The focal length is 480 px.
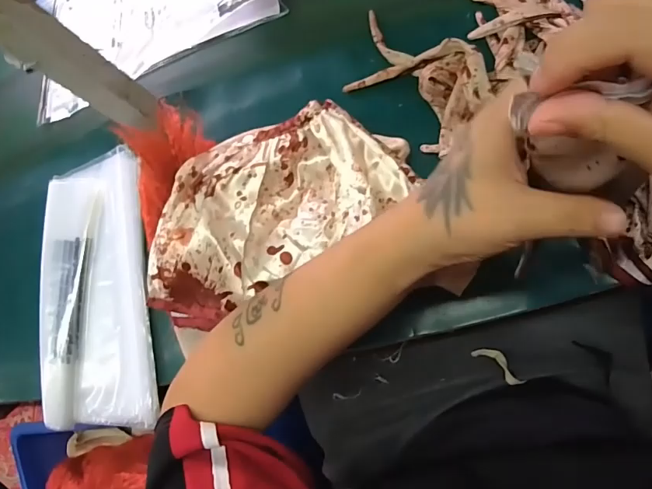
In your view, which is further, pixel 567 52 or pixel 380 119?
pixel 380 119

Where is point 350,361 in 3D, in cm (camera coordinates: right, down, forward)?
(3.0, 14.0, 56.5)

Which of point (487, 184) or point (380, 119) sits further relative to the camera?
point (380, 119)

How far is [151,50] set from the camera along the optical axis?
1.972 ft

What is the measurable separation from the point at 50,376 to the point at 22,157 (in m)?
0.343

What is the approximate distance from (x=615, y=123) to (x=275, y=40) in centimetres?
49.6

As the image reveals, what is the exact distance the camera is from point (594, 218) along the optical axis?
0.205 m

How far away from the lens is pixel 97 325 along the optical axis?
1.776 feet

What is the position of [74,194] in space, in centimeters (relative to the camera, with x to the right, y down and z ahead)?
(-32.5, -6.6, 55.7)

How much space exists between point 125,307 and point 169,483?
0.270 m

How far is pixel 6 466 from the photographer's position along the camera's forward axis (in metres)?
0.726

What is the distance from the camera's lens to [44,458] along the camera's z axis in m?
0.623

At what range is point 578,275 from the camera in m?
0.404

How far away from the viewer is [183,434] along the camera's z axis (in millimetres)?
301

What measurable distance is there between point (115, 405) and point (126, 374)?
48 mm

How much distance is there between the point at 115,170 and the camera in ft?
1.818

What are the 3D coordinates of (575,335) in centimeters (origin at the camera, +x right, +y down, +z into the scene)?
(28.2, 10.2, 48.3)

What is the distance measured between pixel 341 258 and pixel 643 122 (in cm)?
18.8

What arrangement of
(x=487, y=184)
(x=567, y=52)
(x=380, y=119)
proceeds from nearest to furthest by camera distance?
(x=567, y=52) → (x=487, y=184) → (x=380, y=119)

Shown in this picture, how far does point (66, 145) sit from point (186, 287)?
359 mm

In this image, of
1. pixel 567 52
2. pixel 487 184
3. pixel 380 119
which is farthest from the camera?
pixel 380 119

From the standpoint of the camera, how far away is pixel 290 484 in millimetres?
304
